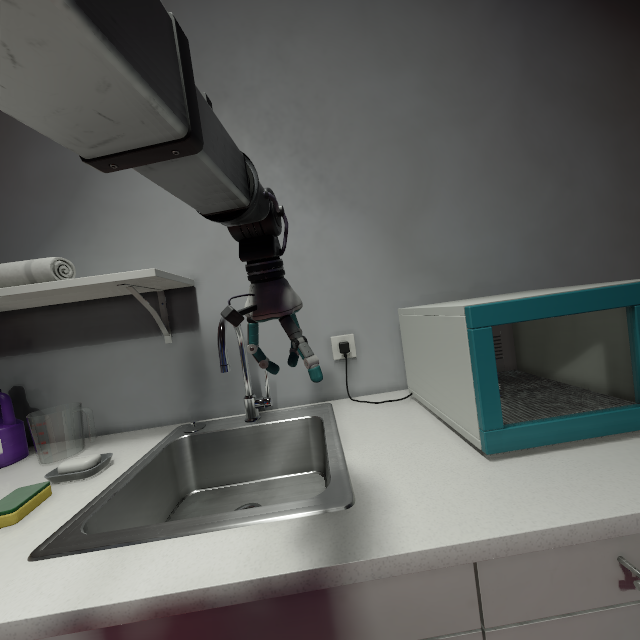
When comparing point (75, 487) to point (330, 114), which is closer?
point (75, 487)

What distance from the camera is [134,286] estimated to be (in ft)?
2.55

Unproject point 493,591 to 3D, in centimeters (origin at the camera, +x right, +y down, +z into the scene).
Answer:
(25.8, 40.3, 39.3)

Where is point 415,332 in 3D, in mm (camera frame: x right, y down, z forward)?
(275, 36, 762)

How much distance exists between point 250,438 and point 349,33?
142.5 centimetres

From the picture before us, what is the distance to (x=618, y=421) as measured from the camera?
507 millimetres

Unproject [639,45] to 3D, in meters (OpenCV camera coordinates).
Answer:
(1.177, -1.012, 0.975)

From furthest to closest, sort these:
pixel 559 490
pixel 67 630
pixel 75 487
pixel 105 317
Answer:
pixel 105 317, pixel 75 487, pixel 559 490, pixel 67 630

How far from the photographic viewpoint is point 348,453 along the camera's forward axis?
599 mm

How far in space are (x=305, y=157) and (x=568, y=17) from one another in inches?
42.90

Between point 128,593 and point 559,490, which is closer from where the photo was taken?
point 128,593

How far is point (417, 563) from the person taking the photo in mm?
346

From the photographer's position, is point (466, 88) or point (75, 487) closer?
point (75, 487)

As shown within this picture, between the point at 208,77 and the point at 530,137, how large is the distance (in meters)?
1.17

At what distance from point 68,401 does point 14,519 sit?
52.0cm

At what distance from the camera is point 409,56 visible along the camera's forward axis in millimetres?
944

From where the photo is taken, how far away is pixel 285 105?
93.2 cm

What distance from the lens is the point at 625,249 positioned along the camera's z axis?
993 mm

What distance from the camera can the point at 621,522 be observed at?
356mm

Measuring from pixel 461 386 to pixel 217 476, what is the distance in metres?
0.76

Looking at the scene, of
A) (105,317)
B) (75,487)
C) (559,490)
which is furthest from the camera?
(105,317)

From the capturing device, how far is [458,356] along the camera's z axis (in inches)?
21.65

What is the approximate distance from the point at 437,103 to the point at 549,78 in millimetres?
427
